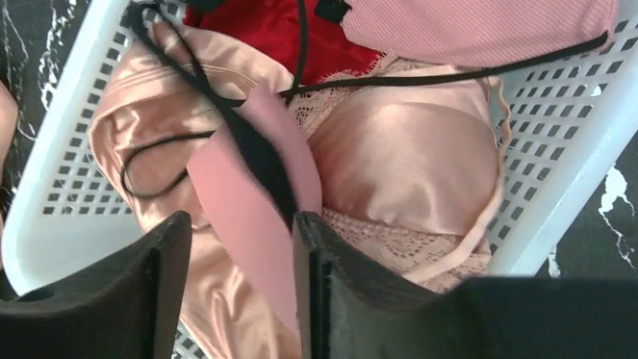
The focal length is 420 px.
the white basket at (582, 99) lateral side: right
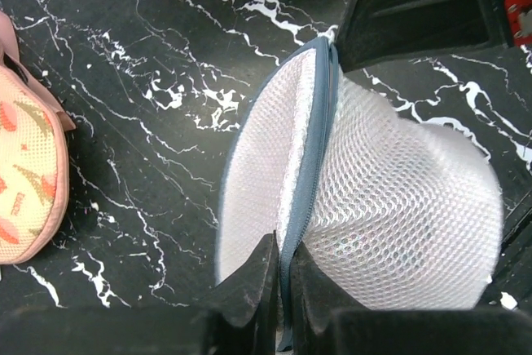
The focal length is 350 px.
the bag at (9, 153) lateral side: left
